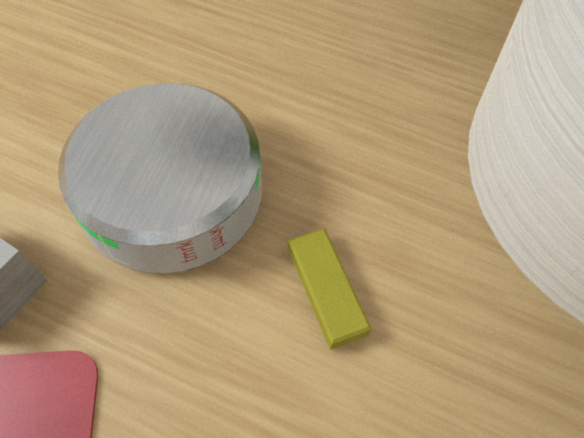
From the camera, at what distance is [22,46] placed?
0.301 meters

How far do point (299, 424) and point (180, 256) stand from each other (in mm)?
81

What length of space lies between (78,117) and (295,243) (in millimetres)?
137

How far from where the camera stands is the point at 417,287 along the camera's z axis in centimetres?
23.2

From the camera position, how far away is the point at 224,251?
0.232 meters

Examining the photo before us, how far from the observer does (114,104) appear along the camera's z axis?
0.772 ft

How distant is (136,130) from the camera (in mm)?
228

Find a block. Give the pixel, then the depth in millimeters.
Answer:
(328, 289), 220 millimeters

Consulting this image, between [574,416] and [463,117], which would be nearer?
[574,416]

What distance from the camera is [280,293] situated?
0.753 feet

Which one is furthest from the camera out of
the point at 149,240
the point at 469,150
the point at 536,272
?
the point at 469,150

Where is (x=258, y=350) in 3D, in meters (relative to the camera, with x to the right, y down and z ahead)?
(-0.014, 0.054, 0.217)

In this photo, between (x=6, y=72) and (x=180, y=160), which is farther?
(x=6, y=72)

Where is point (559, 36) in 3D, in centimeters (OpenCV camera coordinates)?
(8.8, -6.0, 17.5)

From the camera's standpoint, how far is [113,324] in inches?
8.72

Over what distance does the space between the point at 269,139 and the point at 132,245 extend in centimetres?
9.7

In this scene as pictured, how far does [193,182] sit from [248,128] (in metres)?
0.037

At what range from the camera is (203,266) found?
235 millimetres
